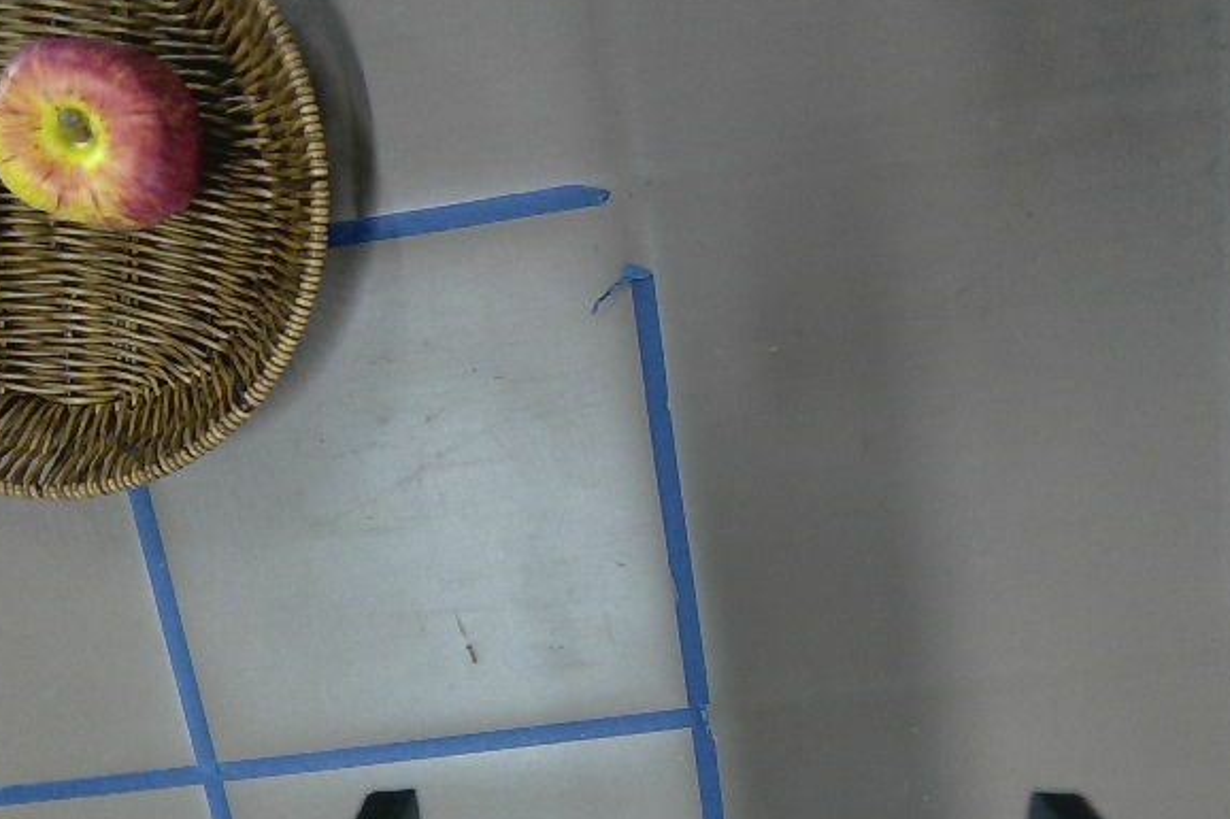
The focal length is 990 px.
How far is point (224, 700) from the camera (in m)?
0.458
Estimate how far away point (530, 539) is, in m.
0.436
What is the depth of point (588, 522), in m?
0.433
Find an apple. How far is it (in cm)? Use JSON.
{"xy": [92, 124], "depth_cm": 34.0}
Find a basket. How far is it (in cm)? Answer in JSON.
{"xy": [101, 356], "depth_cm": 41.8}
